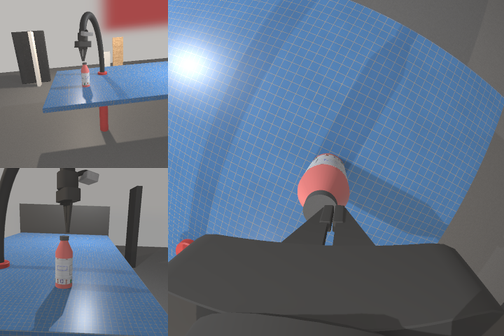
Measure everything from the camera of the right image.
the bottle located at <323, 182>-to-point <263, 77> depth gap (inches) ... 4
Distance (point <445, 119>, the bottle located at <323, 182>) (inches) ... 10
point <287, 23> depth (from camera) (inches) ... 12
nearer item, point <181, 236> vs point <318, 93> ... point <318, 93>
